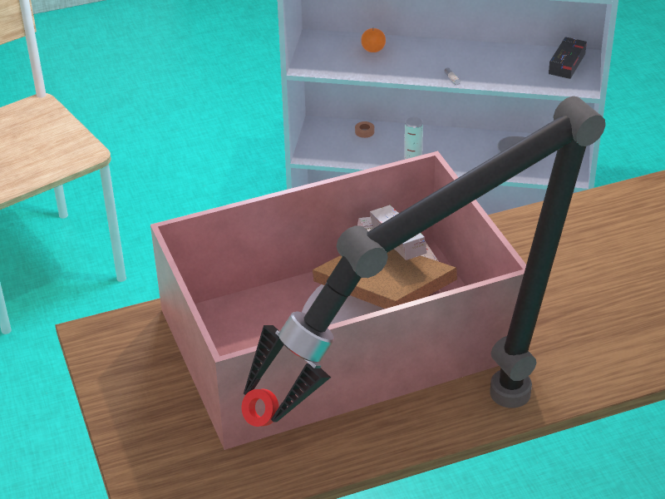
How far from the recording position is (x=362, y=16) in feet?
13.07

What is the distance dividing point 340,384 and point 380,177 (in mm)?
475

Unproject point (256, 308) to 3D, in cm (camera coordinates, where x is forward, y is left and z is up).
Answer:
(275.0, 15.2, -11.8)

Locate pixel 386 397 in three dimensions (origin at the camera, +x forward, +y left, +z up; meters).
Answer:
(2.553, -0.101, -0.275)

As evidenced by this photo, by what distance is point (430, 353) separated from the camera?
2.52 metres

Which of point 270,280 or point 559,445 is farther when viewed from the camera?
point 559,445

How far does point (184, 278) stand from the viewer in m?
2.71

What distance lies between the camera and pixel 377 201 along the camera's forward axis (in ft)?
9.13

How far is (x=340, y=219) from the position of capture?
109.22 inches

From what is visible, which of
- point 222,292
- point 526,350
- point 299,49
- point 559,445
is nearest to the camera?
point 526,350

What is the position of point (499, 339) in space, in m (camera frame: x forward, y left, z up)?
(2.501, -0.303, -0.163)

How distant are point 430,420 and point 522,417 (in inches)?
6.64

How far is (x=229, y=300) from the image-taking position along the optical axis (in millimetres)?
2770

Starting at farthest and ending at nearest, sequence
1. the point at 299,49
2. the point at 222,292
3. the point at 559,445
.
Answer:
1. the point at 299,49
2. the point at 559,445
3. the point at 222,292

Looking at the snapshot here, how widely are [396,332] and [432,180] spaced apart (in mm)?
462

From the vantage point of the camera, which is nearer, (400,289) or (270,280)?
(400,289)

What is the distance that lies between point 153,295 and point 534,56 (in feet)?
4.32

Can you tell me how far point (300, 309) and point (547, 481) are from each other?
110.7 cm

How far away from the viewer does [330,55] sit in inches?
154.81

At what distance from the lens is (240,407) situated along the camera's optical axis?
242.1 cm

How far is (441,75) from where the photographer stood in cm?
384.3

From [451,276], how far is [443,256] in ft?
0.78

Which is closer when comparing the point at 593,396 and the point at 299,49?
the point at 593,396
